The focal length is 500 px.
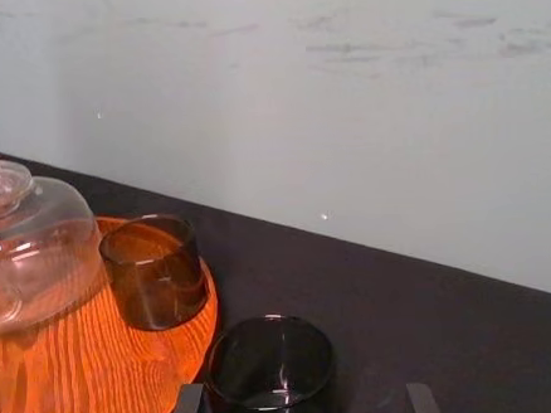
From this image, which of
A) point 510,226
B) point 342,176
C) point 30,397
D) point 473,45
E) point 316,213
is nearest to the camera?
point 30,397

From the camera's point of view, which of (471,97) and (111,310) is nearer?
(471,97)

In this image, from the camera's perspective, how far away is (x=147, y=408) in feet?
0.92

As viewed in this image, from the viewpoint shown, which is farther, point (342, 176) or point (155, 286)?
point (342, 176)

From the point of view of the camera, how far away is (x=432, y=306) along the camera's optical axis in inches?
13.63

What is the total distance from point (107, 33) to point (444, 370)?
17.55 inches

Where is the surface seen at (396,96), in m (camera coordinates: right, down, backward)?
(0.089, -0.080, -0.370)

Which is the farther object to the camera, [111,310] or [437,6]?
[111,310]

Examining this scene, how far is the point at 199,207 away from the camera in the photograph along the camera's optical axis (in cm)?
52.4

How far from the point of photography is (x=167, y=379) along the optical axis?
11.77 inches

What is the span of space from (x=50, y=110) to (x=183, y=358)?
438 mm

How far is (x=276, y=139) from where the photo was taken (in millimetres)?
449

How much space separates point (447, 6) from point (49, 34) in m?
0.44

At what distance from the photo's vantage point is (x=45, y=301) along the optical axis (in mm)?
345

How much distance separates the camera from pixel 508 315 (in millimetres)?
331

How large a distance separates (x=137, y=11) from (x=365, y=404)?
1.322 ft

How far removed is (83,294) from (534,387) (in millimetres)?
315

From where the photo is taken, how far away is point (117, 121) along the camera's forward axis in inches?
22.22

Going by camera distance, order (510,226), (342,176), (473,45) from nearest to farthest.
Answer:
(473,45) < (510,226) < (342,176)

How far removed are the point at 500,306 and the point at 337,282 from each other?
0.12m

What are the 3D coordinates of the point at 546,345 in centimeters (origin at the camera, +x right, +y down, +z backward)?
(17.2, 8.8, -30.1)

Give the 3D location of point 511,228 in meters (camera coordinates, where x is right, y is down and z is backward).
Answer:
(0.173, 0.016, -0.359)

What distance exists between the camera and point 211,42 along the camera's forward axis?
446mm
